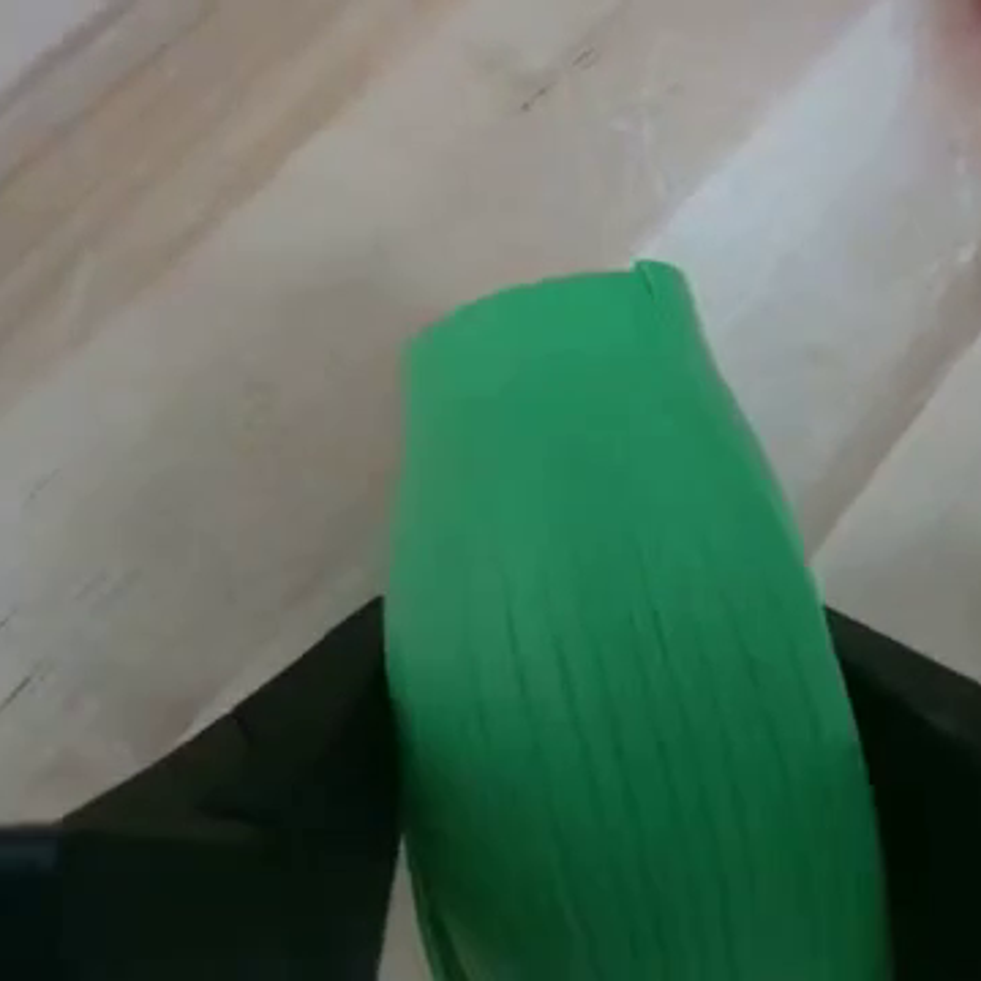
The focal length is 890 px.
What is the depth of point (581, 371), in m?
0.087
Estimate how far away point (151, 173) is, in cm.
11.3
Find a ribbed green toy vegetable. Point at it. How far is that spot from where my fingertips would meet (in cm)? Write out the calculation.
Where the fingertips would meet: at (627, 638), depth ≈ 10.9 cm
Ribbed green toy vegetable: at (641, 818), depth ≈ 7.0 cm
Forward = object depth − fingertip depth = 7.0 − 10.9 = -3.9 cm
Right of the fingertips ≈ -0.3 cm
Down from the fingertips ≈ 0.8 cm
Distance = √(forward² + right² + down²) = √((-3.9)² + (-0.3)² + 0.8²) = 4.0 cm
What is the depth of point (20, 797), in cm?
9.9
